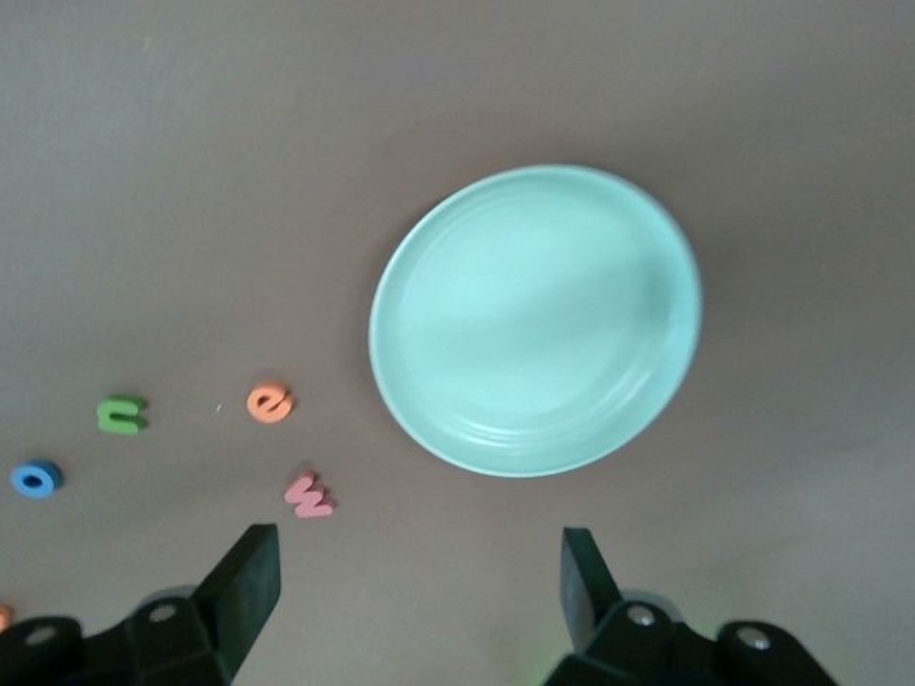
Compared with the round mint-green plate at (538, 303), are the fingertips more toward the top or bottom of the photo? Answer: bottom
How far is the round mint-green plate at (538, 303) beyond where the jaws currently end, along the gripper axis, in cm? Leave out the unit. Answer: 18.8
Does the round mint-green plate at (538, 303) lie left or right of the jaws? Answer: right
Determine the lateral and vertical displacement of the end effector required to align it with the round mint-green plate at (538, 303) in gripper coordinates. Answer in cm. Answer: 6.0 to the right, then 6.4 up
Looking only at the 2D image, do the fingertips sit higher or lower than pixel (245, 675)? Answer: higher
